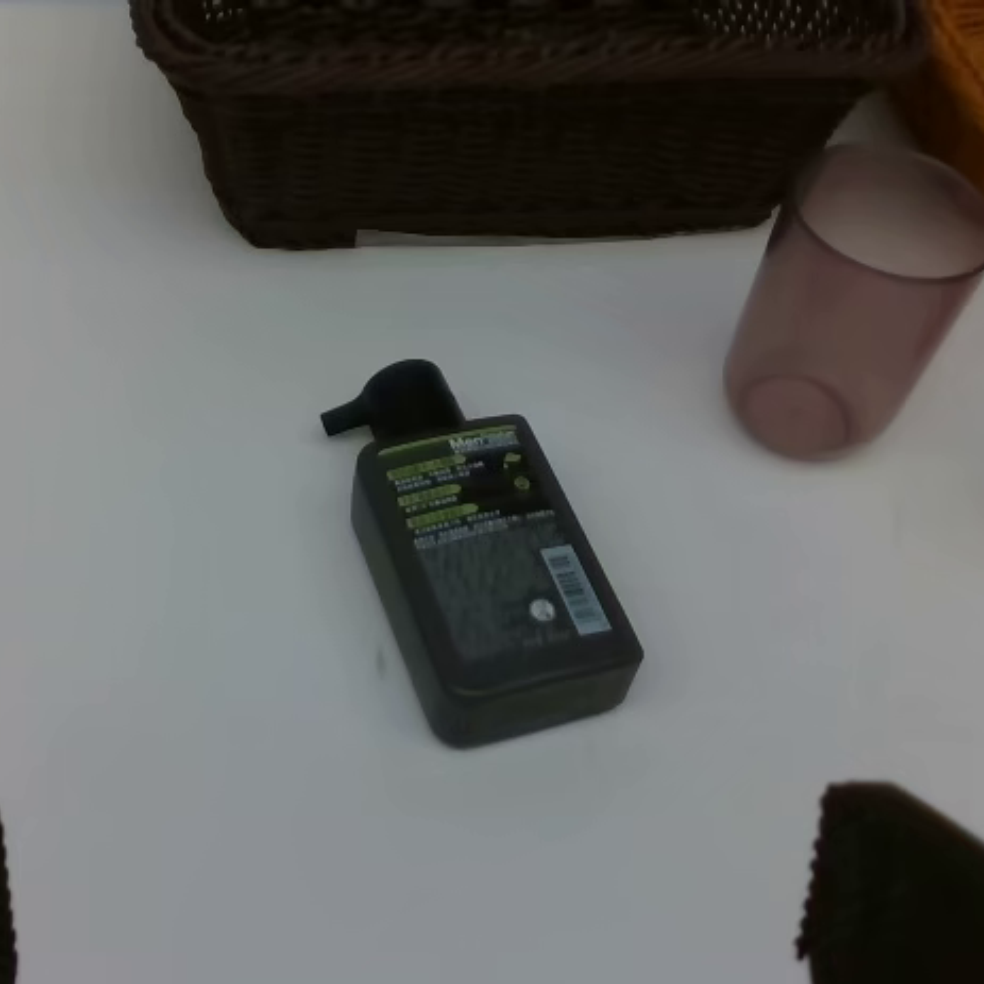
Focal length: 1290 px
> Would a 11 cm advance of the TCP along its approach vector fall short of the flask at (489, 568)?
yes
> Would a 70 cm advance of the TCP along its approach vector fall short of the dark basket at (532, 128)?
no
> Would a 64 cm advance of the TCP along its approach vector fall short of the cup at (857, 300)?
no
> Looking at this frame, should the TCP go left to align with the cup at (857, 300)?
no
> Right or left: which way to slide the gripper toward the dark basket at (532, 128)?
right
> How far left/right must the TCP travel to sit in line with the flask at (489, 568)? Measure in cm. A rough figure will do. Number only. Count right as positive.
+3
